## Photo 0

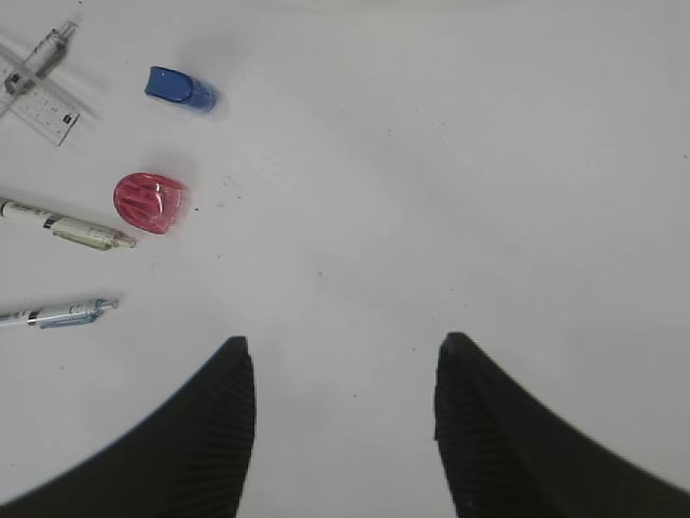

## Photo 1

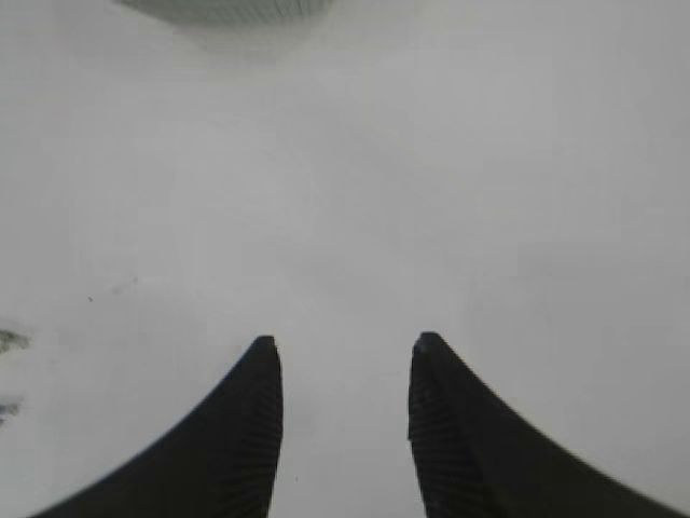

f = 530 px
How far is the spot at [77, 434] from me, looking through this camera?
about 344 mm
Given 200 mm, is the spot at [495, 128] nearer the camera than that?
no
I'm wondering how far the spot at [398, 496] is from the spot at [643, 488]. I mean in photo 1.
about 158 mm
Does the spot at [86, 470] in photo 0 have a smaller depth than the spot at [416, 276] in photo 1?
yes
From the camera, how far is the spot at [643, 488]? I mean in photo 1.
about 342 mm
